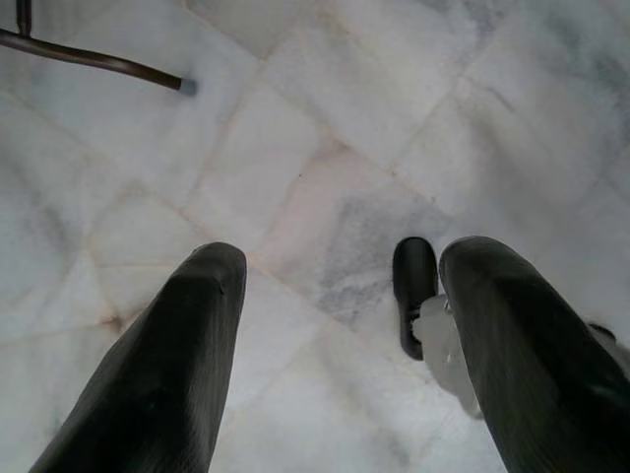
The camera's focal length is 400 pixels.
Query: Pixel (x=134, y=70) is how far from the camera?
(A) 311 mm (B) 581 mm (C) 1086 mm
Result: B
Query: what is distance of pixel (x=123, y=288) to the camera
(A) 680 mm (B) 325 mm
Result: A
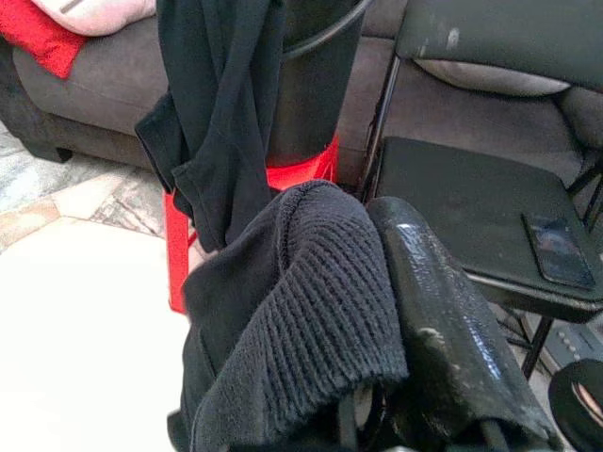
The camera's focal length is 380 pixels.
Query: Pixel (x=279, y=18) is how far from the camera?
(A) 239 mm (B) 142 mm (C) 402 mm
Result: C
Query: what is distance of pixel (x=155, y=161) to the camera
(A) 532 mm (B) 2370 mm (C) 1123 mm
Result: A
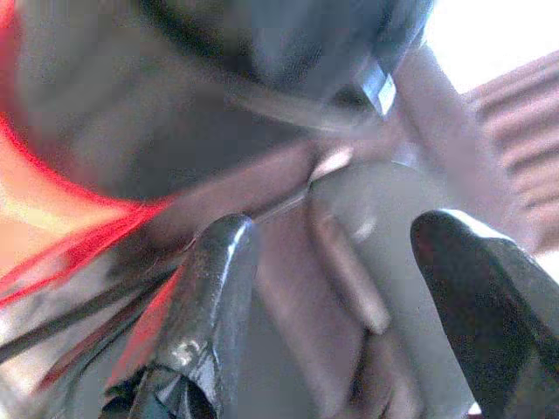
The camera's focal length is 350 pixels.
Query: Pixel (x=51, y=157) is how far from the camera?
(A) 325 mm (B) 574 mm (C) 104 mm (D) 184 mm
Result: A
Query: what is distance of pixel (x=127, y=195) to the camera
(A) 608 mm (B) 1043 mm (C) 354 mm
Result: C
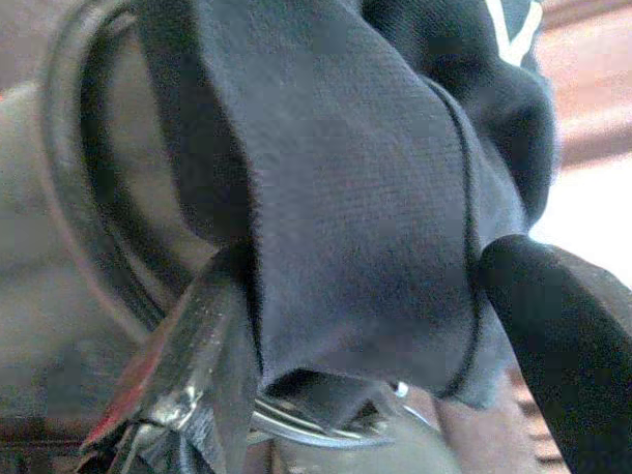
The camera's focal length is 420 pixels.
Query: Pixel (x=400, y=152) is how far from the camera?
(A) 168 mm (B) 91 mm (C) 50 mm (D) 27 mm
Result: B
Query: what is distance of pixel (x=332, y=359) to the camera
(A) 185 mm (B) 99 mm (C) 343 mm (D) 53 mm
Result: B
